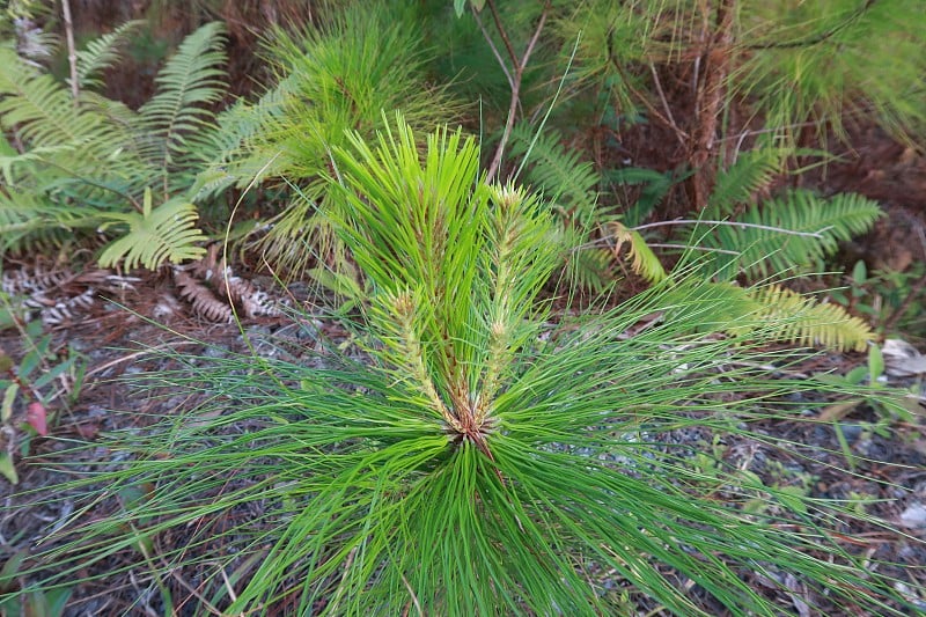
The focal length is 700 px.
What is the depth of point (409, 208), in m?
0.414
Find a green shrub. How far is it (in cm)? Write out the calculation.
Location: (472, 439)
Edge pixels: (63, 487), (847, 508)
Span in the image = √((847 − 63)² + (508 − 487)²) = 784 px
Actual span ≈ 56.3 cm
Depth = focal length × actual span / span in the image = 700 × 56.3 / 784 = 50.3 cm
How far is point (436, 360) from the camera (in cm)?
49.2
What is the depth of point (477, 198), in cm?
42.4
